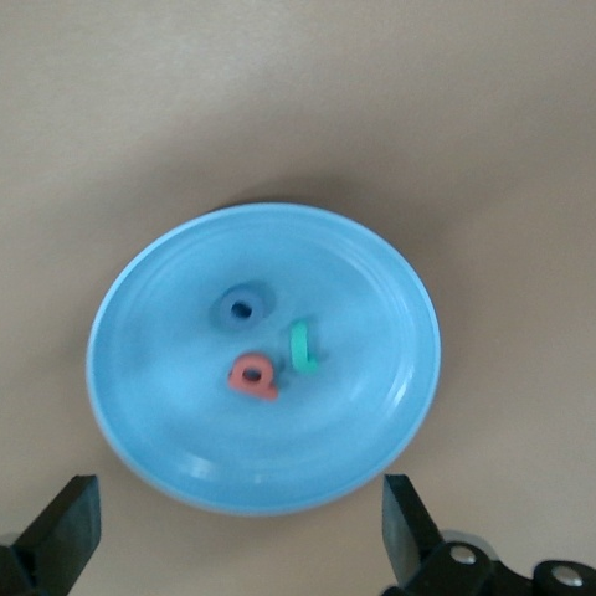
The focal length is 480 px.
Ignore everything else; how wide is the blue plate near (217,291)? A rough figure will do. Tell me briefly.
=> The real width of the blue plate near (217,291) is roughly 19 cm.
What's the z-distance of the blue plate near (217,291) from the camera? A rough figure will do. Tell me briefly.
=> Looking through the camera, the blue plate near (217,291) is about 27 cm away.
